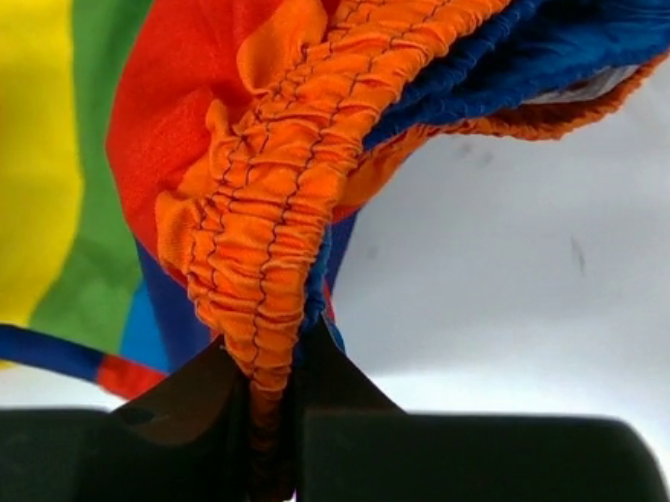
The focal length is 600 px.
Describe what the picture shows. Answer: A close-up view shows two dark gripper fingers holding a bunched orange elastic band on a bright fabric item with red, yellow, green and blue areas, against a whitish surface.
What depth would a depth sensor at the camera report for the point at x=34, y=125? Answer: About 37.2 centimetres.
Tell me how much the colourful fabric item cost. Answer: I can't tell its price from the photo.
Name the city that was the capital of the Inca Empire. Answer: Cusco was the capital of the Inca Empire.
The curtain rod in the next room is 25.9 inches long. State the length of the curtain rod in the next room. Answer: The curtain rod is 25.9 inches long.
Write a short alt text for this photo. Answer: Dark gripper jaws pinch the gathered orange edge of a multicoloured piece of fabric above a white surface.
